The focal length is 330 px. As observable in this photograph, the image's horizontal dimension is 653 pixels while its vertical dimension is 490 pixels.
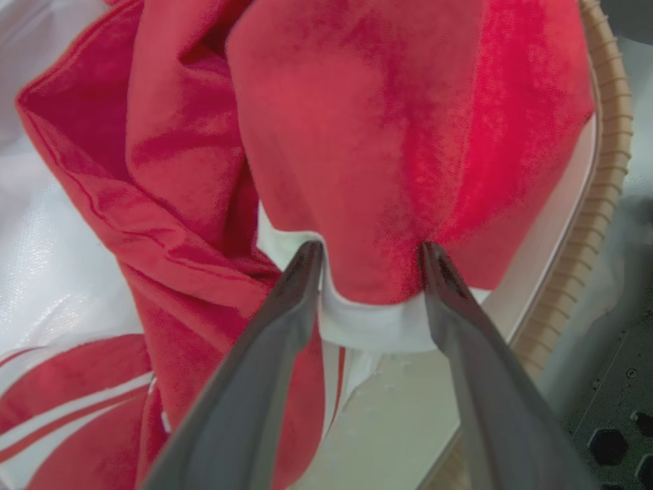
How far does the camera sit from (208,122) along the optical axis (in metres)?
0.13

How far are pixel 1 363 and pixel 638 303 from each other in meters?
0.46

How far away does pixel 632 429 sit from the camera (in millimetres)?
214

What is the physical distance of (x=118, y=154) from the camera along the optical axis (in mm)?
143

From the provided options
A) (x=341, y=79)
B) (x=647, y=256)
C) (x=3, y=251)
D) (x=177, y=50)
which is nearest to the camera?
(x=341, y=79)

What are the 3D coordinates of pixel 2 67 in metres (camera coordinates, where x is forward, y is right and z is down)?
(0.131, -0.126, -0.069)

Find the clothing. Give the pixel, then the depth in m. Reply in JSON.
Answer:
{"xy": [403, 137], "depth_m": 0.095}

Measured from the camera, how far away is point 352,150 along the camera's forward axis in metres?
0.10

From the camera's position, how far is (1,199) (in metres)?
0.15

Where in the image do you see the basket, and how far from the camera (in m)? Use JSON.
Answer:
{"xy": [611, 169], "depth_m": 0.113}

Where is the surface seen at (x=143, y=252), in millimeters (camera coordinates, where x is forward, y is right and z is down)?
(128, -66, 3)

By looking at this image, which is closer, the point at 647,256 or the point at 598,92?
the point at 598,92

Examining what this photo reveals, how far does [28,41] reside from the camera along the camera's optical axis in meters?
0.13

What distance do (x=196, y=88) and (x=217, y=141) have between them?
20mm

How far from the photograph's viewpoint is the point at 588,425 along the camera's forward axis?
9.65 inches

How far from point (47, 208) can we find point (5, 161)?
2.6cm

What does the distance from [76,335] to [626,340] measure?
0.39 m

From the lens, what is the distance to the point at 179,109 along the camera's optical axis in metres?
0.12

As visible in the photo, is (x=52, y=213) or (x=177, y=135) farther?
(x=52, y=213)
